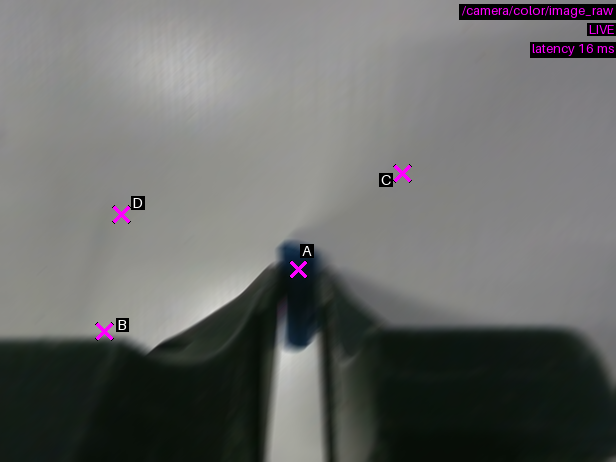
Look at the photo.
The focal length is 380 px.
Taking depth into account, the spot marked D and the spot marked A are 9 cm apart.
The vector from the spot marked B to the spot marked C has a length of 16 cm.
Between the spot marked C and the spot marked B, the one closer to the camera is the spot marked C.
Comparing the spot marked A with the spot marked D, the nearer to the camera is the spot marked A.
